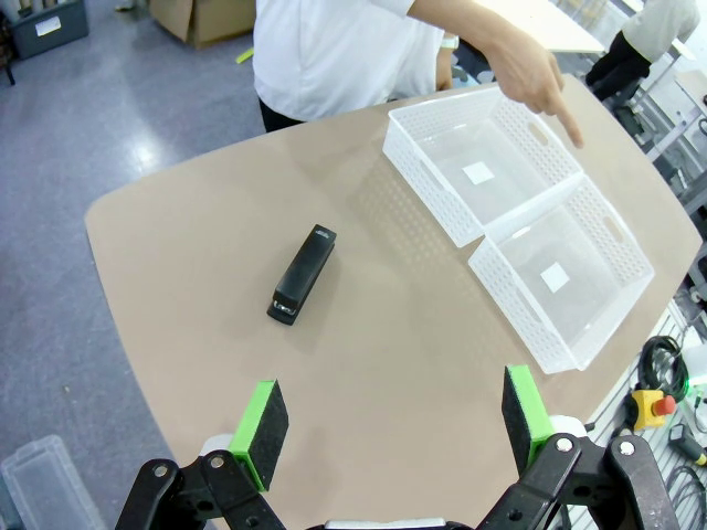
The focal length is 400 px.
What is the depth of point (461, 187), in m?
0.601
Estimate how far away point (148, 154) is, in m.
1.549
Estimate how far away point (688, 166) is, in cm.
282.2
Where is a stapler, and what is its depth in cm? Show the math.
Location: (304, 275)
Edges: (277, 319), (326, 227)
Size in the image = sqrt((326 - 277)^2 + (319 - 227)^2) = 104 px
True size: about 11.9 cm
Distance = focal length * true size / size in the image = 400 * 11.9 / 104 = 45.8 cm
